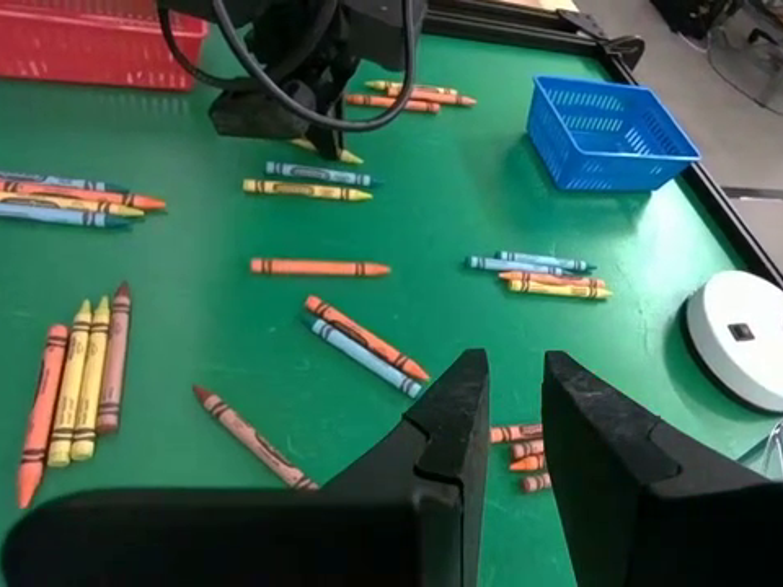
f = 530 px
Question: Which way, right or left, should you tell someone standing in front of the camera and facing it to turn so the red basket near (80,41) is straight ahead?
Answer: right

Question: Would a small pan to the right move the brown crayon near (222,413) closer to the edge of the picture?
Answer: yes

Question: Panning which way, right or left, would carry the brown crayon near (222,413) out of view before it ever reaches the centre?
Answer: right

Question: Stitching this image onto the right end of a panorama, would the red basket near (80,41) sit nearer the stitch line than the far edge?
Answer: yes

